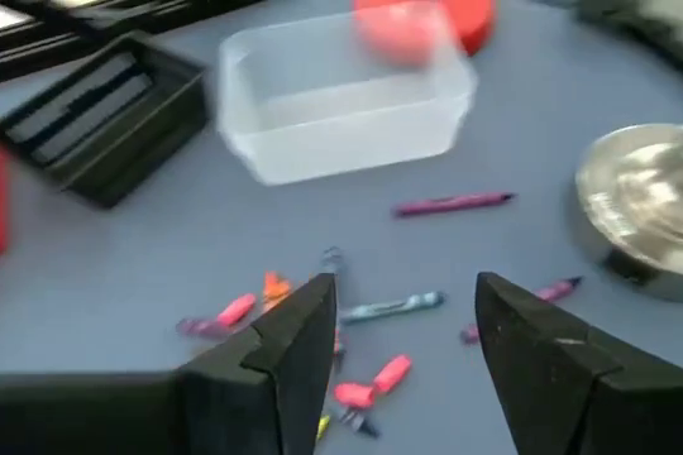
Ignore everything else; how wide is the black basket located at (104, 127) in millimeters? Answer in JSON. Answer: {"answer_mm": 150}
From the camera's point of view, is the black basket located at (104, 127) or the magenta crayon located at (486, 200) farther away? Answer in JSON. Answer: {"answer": "black basket"}
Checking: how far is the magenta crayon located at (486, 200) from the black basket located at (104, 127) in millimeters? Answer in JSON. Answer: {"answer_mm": 355}
